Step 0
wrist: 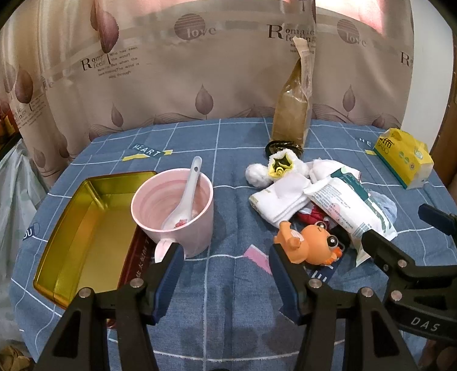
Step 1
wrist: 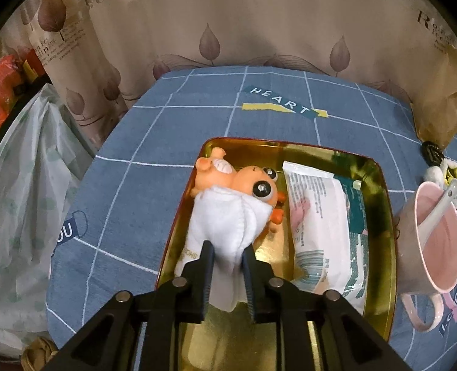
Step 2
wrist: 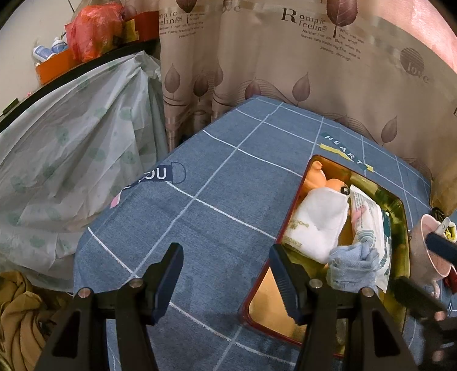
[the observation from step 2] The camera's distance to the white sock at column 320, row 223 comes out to 7.2 in.
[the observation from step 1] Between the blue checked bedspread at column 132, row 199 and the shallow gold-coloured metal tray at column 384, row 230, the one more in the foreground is the shallow gold-coloured metal tray.
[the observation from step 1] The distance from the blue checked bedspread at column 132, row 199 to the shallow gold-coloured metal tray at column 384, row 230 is 10.5 in.
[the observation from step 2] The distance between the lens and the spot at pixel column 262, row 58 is 17.3 in.
